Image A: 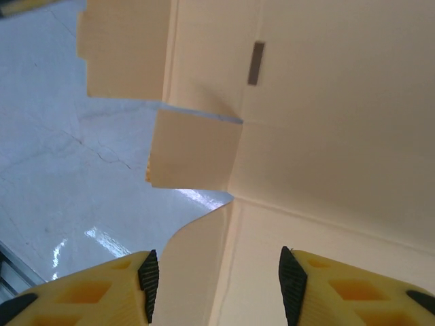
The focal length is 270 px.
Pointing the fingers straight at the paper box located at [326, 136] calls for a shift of 5.3 cm right and 2.7 cm up.
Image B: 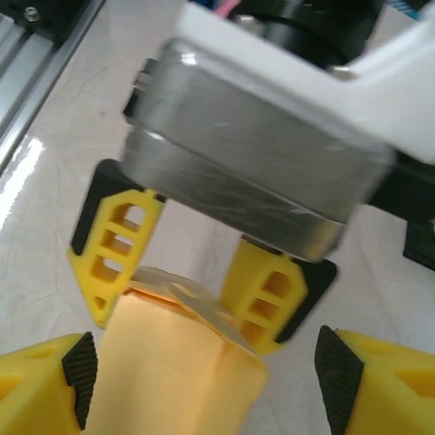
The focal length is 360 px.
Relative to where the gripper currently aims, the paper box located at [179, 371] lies 0.8 cm left and 2.2 cm down.
